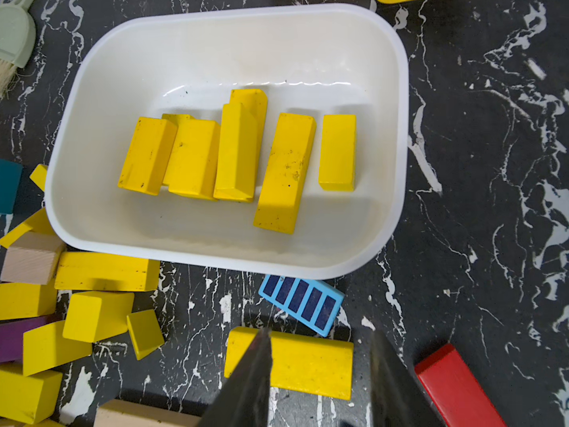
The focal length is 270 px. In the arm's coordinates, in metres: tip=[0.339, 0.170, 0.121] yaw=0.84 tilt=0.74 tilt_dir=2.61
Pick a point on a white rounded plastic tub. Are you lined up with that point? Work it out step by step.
White rounded plastic tub: at (322, 55)
Where the gripper would land if it went straight down: (348, 304)
Offset right in the picture: about -0.015 m
Offset up in the picture: about 0.174 m
Picture right, in the arm's axes = (cos(yaw), sin(yaw)) = (cos(0.84), sin(0.84)) = (0.667, 0.745)
Picture up, in the arm's axes = (-sin(yaw), cos(yaw)) = (-0.745, 0.667)
Move = offset right * picture right + offset up * picture up = -0.015 * (0.667, 0.745) + 0.174 * (-0.745, 0.667) = (-0.140, 0.105) m
New position = tip + move = (0.339, 0.170) + (-0.140, 0.105) = (0.199, 0.275) m
Length of the move = sqrt((-0.140)^2 + 0.105^2) = 0.175 m
Lined up (within 0.02 m)? 0.175 >= 0.02, so no
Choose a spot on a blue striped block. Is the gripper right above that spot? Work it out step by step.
Blue striped block: at (306, 299)
Where the gripper would land if it went straight down: (348, 304)
Offset right in the picture: about -0.029 m
Offset up in the picture: about 0.004 m
Picture right, in the arm's axes = (cos(yaw), sin(yaw)) = (cos(0.84), sin(0.84)) = (0.667, 0.745)
Picture up, in the arm's axes = (-sin(yaw), cos(yaw)) = (-0.745, 0.667)
Move = offset right * picture right + offset up * picture up = -0.029 * (0.667, 0.745) + 0.004 * (-0.745, 0.667) = (-0.022, -0.019) m
New position = tip + move = (0.339, 0.170) + (-0.022, -0.019) = (0.317, 0.151) m
Length of the move = sqrt((-0.022)^2 + (-0.019)^2) = 0.029 m
Lined up (within 0.02 m)? 0.029 >= 0.02, so no
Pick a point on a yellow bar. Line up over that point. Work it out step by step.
Yellow bar: at (282, 183)
Where the gripper would land if it went straight down: (348, 304)
Offset right in the picture: about -0.048 m
Offset up in the picture: about 0.083 m
Picture right, in the arm's axes = (cos(yaw), sin(yaw)) = (cos(0.84), sin(0.84)) = (0.667, 0.745)
Picture up, in the arm's axes = (-sin(yaw), cos(yaw)) = (-0.745, 0.667)
Move = offset right * picture right + offset up * picture up = -0.048 * (0.667, 0.745) + 0.083 * (-0.745, 0.667) = (-0.094, 0.020) m
New position = tip + move = (0.339, 0.170) + (-0.094, 0.020) = (0.245, 0.190) m
Length of the move = sqrt((-0.094)^2 + 0.020^2) = 0.096 m
Lined up to begin with (within 0.02 m)? 0.096 >= 0.02, so no
